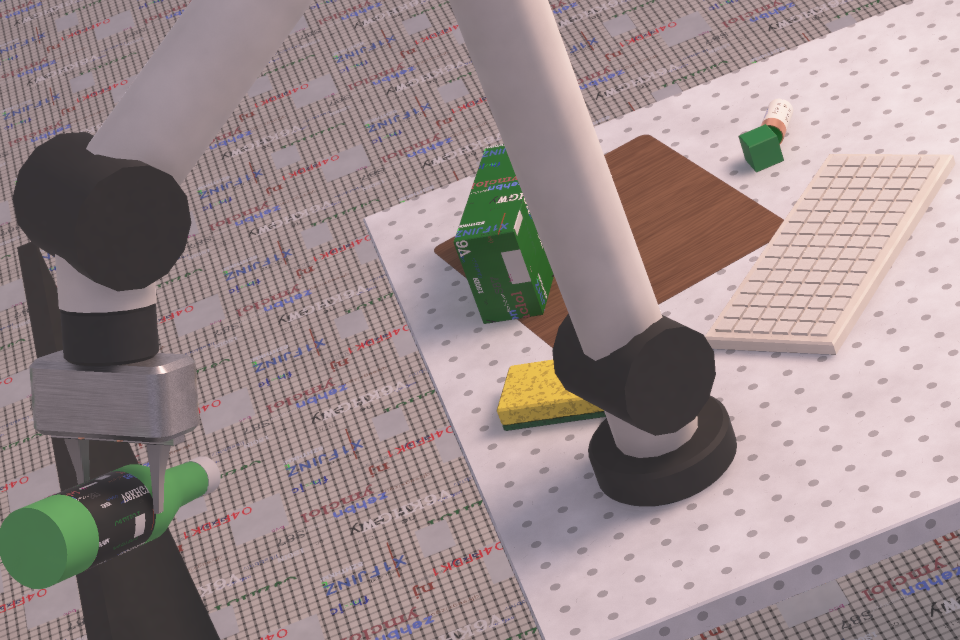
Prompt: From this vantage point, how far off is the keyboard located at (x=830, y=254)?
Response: About 2.57 m.

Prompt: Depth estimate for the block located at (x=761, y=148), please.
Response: Estimated at 2.75 m.

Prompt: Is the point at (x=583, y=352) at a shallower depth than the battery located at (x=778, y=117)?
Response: yes

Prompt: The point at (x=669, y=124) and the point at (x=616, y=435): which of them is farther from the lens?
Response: I'd go with the point at (x=669, y=124).

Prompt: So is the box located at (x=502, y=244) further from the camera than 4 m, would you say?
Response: no

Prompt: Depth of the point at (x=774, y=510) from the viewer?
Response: That's 2.30 m.

